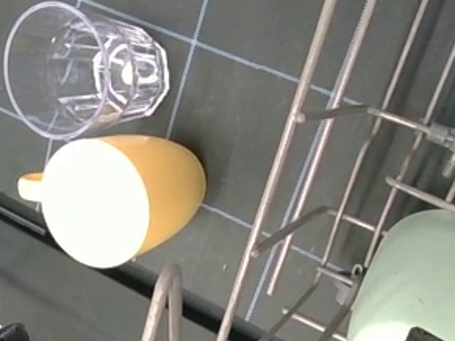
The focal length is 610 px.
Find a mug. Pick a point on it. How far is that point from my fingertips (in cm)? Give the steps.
Where the fingertips would meet: at (214, 336), depth ≈ 14.9 cm
Mug: at (118, 193), depth ≈ 37.0 cm
Forward = object depth − fingertip depth = 37.0 − 14.9 = 22.1 cm
Right of the fingertips ≈ -6.2 cm
Down from the fingertips ≈ -6.0 cm
Distance = √(forward² + right² + down²) = √(22.1² + (-6.2)² + (-6.0)²) = 23.7 cm
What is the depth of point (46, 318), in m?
0.559
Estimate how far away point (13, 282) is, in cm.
56.6
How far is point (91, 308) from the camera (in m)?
0.533
